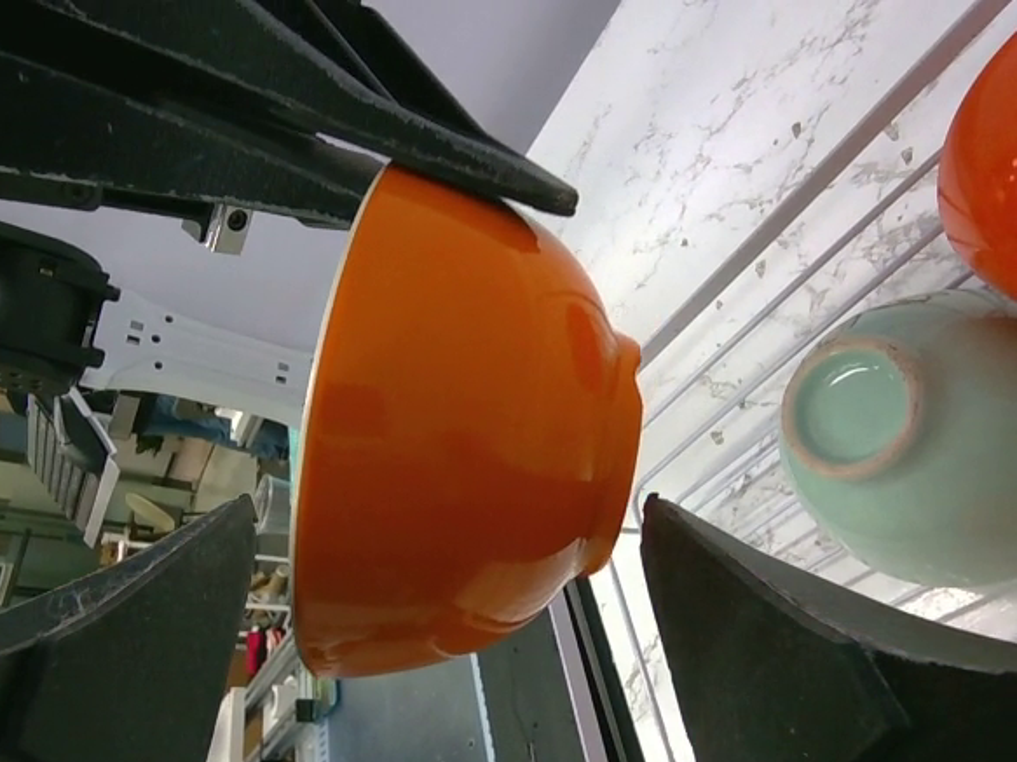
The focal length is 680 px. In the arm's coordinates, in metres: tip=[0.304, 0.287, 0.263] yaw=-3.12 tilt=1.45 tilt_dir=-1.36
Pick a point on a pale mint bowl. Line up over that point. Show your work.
Pale mint bowl: pixel (899, 408)
Going straight down, the gripper lands at: (991, 625)
Gap right in the image ~ 0.029 m (measured parallel to the ground, though from here the point appears left of the landing spot)
Gap up in the image ~ 0.059 m
Image right, in the arm's axes = (cos(yaw), sin(yaw)) = (cos(-3.12), sin(-3.12)) = (-1.000, -0.022)
Image up, in the arm's axes = (-sin(yaw), cos(yaw)) = (0.022, -1.000)
Move = gap right * image right + gap up * image up = 0.029 * (-1.000, -0.022) + 0.059 * (0.022, -1.000) = (-0.028, -0.060) m
New position = tip + move = (0.304, 0.287) + (-0.028, -0.060) = (0.276, 0.227) m
Distance to move = sqrt((-0.028)**2 + (-0.060)**2) = 0.066 m
Lined up already (within 0.02 m)? 0.066 >= 0.02, so no
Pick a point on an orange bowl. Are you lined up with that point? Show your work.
Orange bowl: pixel (979, 149)
Going straight down, the gripper lands at: (991, 625)
Gap right in the image ~ 0.084 m
Gap up in the image ~ 0.118 m
Image right, in the arm's axes = (cos(yaw), sin(yaw)) = (cos(-3.12), sin(-3.12)) = (-1.000, -0.022)
Image up, in the arm's axes = (-sin(yaw), cos(yaw)) = (0.022, -1.000)
Move = gap right * image right + gap up * image up = 0.084 * (-1.000, -0.022) + 0.118 * (0.022, -1.000) = (-0.081, -0.120) m
New position = tip + move = (0.304, 0.287) + (-0.081, -0.120) = (0.223, 0.167) m
Distance to move = sqrt((-0.081)**2 + (-0.120)**2) = 0.145 m
Lined up (within 0.02 m)? 0.145 >= 0.02, so no
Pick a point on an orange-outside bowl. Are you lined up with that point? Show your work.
Orange-outside bowl: pixel (471, 417)
Going straight down, the gripper lands at: (991, 625)
Gap right in the image ~ 0.042 m (measured parallel to the ground, though from here the point appears left of the landing spot)
Gap up in the image ~ 0.000 m
Image right, in the arm's axes = (cos(yaw), sin(yaw)) = (cos(-3.12), sin(-3.12)) = (-1.000, -0.022)
Image up, in the arm's axes = (-sin(yaw), cos(yaw)) = (0.022, -1.000)
Move = gap right * image right + gap up * image up = 0.042 * (-1.000, -0.022) + 0.000 * (0.022, -1.000) = (-0.042, -0.001) m
New position = tip + move = (0.304, 0.287) + (-0.042, -0.001) = (0.262, 0.286) m
Distance to move = sqrt((-0.042)**2 + (-0.001)**2) = 0.042 m
Lined up (within 0.02 m)? 0.042 >= 0.02, so no
